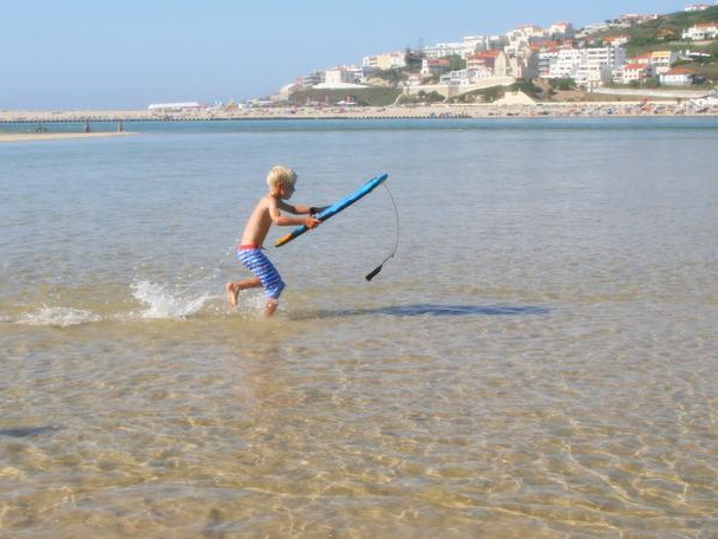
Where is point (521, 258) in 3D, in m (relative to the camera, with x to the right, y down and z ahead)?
(2.54, -0.18, 15.92)

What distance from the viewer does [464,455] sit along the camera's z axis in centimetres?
702

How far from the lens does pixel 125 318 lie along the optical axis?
1138 centimetres

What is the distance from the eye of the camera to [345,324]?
1131 centimetres

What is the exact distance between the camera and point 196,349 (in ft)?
33.1

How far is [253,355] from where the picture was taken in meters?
9.84

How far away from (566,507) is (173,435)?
285 centimetres

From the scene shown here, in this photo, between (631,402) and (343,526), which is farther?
(631,402)

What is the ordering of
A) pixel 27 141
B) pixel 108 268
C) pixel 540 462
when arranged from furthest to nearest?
pixel 27 141 → pixel 108 268 → pixel 540 462

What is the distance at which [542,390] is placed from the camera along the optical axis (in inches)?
340

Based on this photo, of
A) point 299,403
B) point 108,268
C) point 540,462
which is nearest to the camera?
point 540,462

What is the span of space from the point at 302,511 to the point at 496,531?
113 cm

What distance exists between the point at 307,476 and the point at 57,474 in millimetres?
1638

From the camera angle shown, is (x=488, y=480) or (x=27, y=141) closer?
(x=488, y=480)

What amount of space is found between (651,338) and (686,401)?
231cm

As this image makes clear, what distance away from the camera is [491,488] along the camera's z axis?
253 inches

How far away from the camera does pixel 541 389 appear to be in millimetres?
8669

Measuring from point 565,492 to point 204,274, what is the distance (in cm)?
905

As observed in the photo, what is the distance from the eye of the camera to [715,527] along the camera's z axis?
234 inches

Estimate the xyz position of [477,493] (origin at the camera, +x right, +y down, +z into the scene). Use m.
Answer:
(0.73, 1.39, 6.35)

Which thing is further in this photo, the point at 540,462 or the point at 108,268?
the point at 108,268

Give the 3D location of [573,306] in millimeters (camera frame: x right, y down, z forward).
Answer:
(2554, 440, 12204)

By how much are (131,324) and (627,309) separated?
5810 mm
